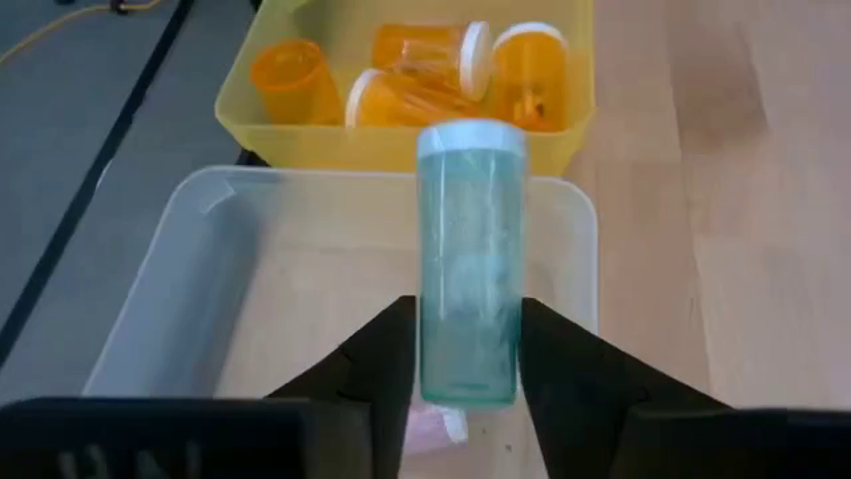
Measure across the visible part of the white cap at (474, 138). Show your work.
Actual span ≈ 2.4 cm
Edges: (418, 138), (524, 138)
Span in the image = 524 − 418 = 106 px
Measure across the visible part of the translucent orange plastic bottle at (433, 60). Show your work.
Actual span ≈ 7.3 cm
Edges: (372, 60), (489, 60)
Span in the image = 489 − 372 = 117 px
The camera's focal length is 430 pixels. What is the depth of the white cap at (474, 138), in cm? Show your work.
Distance from the camera = focal length × actual span / span in the image = 430 × 2.4 / 106 = 9.7 cm
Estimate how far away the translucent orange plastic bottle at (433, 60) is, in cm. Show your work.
Distance from the camera = focal length × actual span / span in the image = 430 × 7.3 / 117 = 26.8 cm
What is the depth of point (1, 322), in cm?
89.9
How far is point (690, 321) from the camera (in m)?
0.21
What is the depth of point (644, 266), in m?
0.22
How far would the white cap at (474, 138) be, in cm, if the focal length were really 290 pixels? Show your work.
Distance from the camera = focal length × actual span / span in the image = 290 × 2.4 / 106 = 6.6 cm
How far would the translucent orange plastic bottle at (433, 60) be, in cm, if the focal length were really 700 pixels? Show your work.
Distance from the camera = focal length × actual span / span in the image = 700 × 7.3 / 117 = 43.7 cm
